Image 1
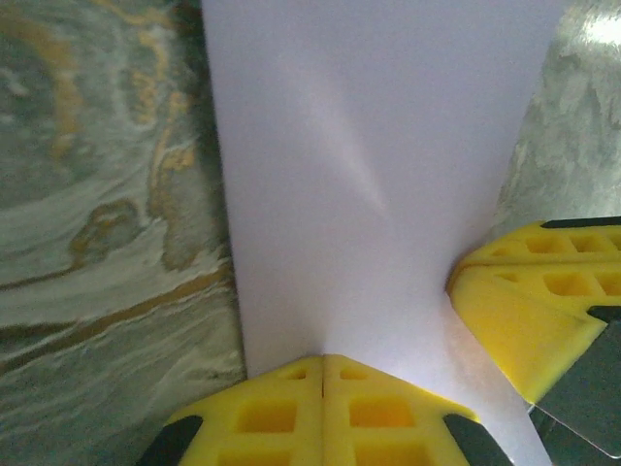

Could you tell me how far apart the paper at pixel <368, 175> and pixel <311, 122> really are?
20 mm
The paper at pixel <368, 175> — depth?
79 mm
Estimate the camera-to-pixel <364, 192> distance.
80 mm
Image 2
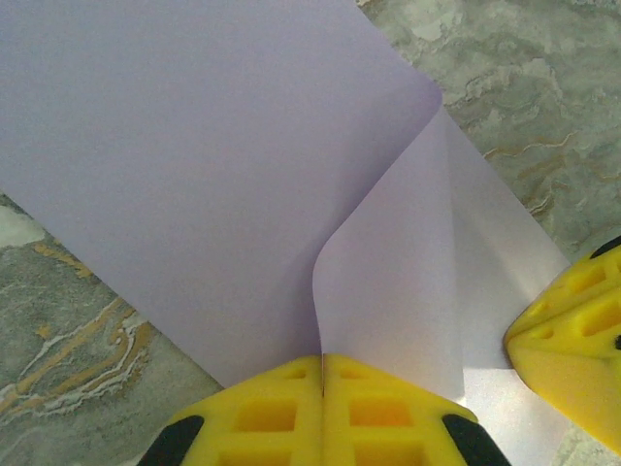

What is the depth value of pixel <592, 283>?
108 mm
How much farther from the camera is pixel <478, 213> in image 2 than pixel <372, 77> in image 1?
47 mm
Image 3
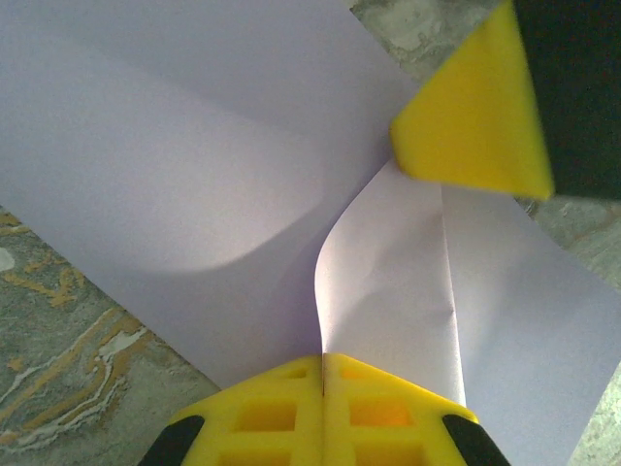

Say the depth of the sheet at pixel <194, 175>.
90 mm
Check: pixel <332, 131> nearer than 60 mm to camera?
Nope
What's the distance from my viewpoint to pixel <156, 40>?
90 mm
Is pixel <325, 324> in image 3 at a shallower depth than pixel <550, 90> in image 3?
Nope
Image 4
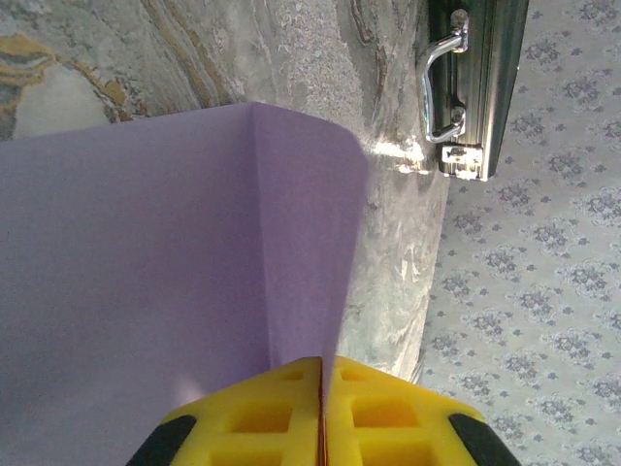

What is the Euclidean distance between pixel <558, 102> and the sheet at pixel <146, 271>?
685 mm
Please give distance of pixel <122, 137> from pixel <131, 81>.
14 mm
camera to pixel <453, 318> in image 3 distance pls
107 mm
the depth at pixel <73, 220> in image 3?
81 mm
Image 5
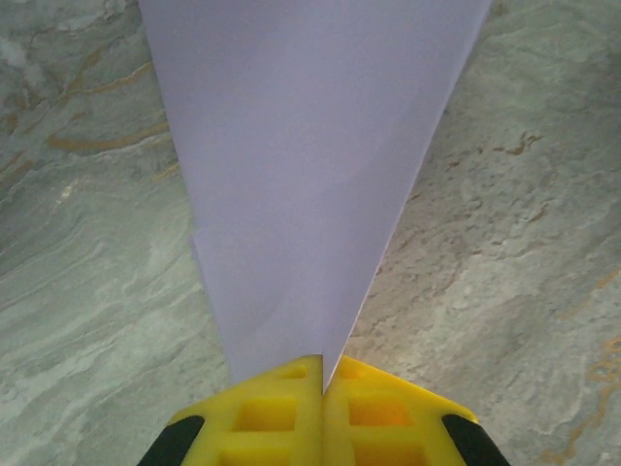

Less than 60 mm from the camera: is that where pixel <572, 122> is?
Nope
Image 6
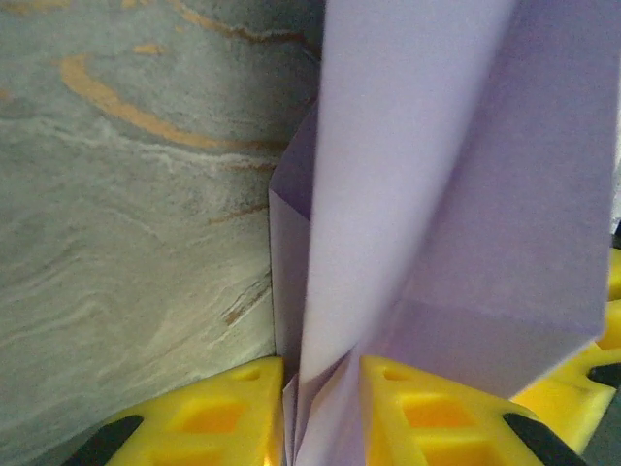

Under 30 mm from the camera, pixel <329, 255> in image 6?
Nope
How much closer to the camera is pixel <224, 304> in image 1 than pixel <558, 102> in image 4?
524 mm
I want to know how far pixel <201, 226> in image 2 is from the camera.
90 mm
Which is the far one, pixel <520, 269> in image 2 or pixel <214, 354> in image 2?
Pixel <520, 269> in image 2
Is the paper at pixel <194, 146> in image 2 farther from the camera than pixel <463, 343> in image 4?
Nope
